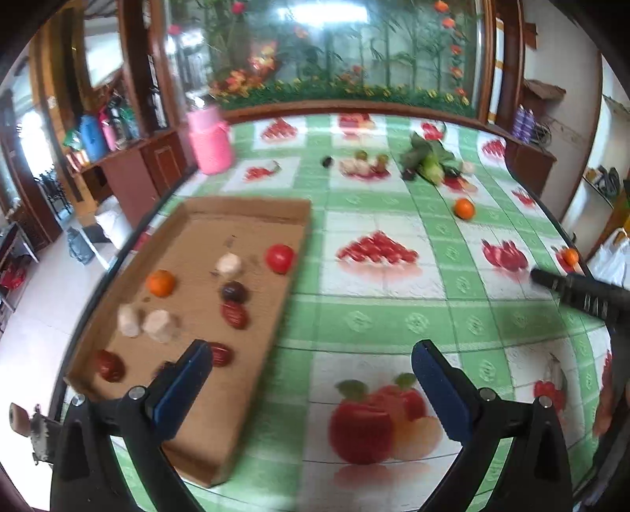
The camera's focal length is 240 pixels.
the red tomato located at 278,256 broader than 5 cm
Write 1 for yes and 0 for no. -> 0
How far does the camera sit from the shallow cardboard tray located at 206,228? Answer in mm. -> approximately 318 mm
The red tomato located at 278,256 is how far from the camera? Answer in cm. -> approximately 24.1 cm
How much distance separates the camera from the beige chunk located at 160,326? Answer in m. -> approximately 0.190 m
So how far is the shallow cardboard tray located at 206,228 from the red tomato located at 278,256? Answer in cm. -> approximately 14.6 cm
